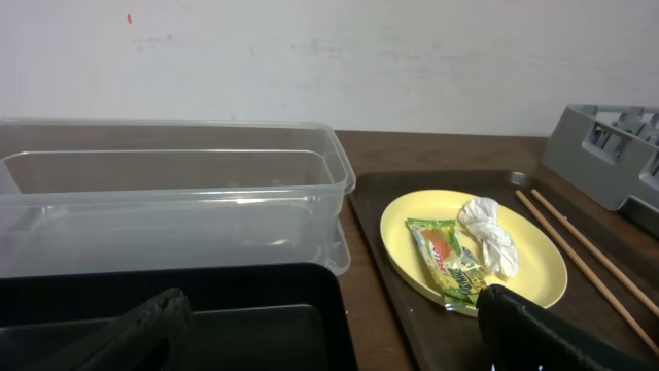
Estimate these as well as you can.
> Looking at this photo, what's the depth of pixel (300, 102)?
about 58.3 cm
> Give me the depth of pixel (97, 73).
about 51.8 cm
> Find the real distance, not the image one, between pixel (365, 75) and pixel (97, 73).
about 42.8 cm
> What's the distance between pixel (302, 271) and pixel (354, 56)?
about 40.5 cm
> Which is nearer to us in this shot, pixel (365, 75) or pixel (278, 280)?
pixel (278, 280)
> Which one is closer to the lens, pixel (302, 271) or pixel (542, 270), in this image?
pixel (302, 271)
> distance camera pixel (354, 56)
about 55.3 cm
